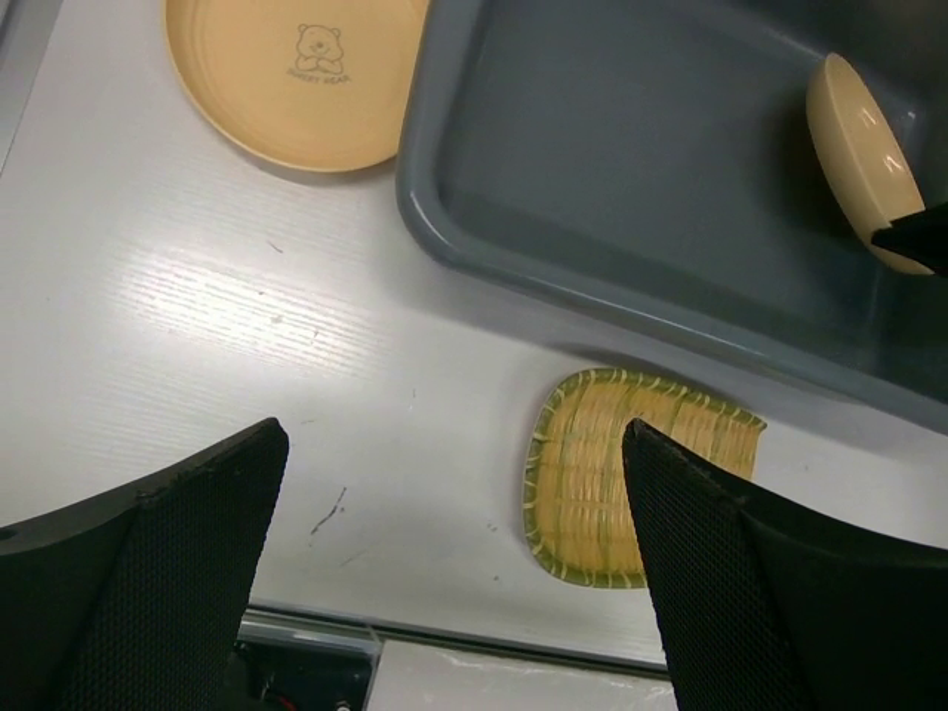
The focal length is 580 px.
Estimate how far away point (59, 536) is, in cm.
7.4
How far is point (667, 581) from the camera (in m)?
0.112
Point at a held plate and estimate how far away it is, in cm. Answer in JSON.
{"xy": [859, 156], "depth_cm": 46.1}
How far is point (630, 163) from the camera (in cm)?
48.7
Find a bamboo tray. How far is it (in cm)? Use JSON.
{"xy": [579, 477], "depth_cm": 46.7}
